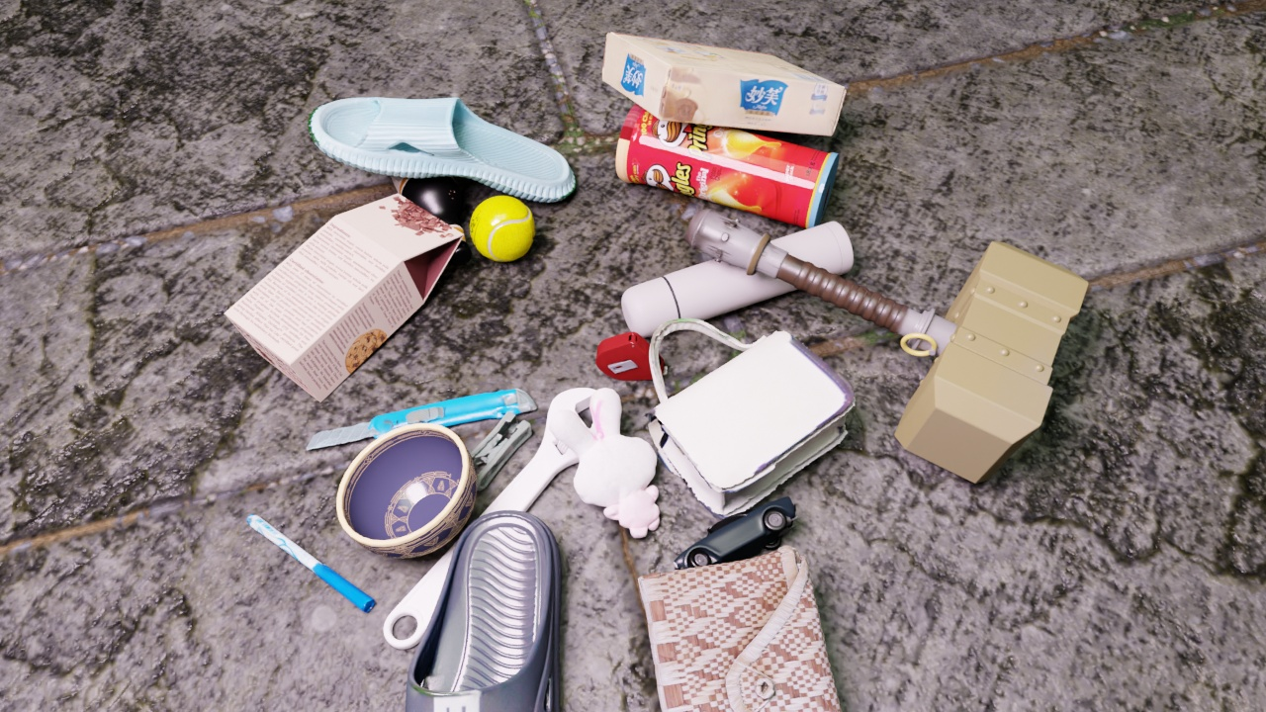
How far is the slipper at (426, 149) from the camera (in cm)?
92.3
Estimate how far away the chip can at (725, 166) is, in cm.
93.5
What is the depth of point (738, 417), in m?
0.743
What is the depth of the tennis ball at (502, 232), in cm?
91.1
